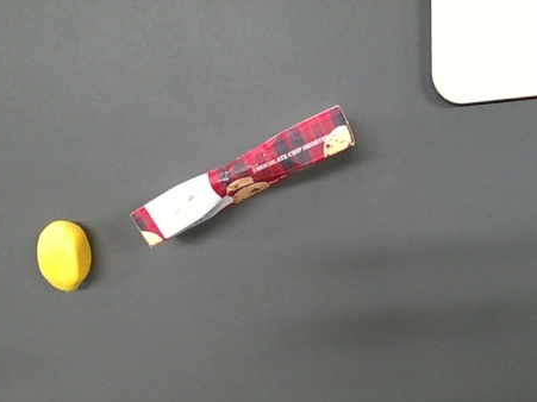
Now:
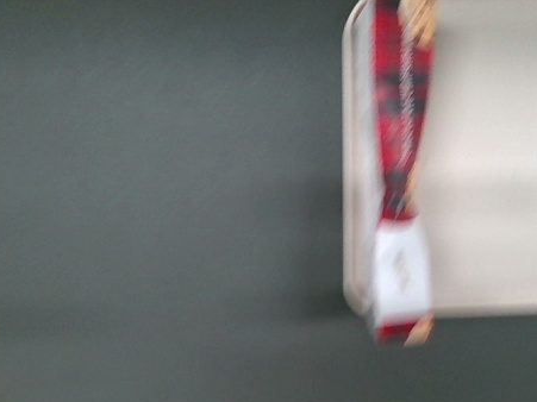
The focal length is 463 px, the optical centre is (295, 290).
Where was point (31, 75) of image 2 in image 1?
out of view
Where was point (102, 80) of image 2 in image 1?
out of view
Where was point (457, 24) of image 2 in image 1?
out of view
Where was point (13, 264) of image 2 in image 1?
[182, 37]
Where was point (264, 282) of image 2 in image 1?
[384, 37]
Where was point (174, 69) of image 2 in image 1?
out of view
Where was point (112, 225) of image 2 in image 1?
out of view
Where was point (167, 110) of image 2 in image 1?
out of view
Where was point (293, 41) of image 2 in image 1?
out of view
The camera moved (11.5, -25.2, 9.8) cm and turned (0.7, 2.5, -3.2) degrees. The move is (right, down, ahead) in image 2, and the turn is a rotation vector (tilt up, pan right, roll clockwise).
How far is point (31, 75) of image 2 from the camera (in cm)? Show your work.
In image 1: out of view, so can't triangulate
Depth: about 34.9 cm
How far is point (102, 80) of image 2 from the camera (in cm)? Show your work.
In image 1: out of view, so can't triangulate
Depth: about 35.0 cm
